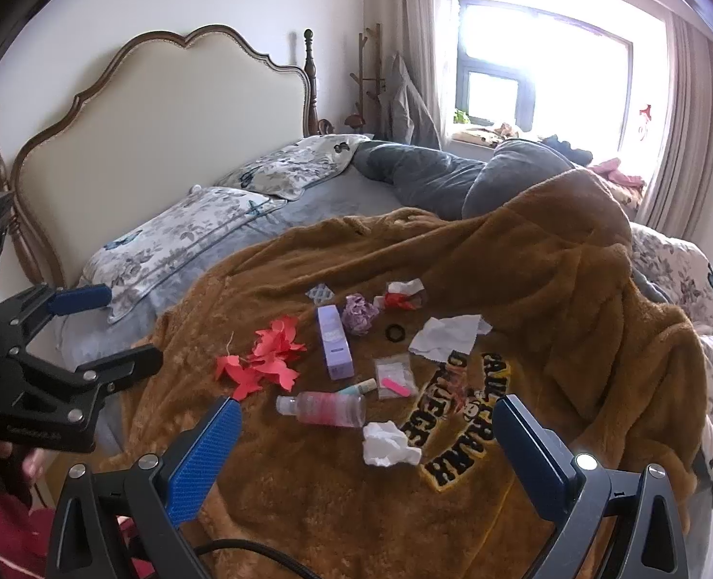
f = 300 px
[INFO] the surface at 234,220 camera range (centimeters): 85
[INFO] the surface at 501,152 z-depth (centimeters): 68
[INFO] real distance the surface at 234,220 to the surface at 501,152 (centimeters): 80
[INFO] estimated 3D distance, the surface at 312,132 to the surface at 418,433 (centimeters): 176
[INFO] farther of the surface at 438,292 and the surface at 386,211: surface at 386,211
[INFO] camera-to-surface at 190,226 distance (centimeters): 77
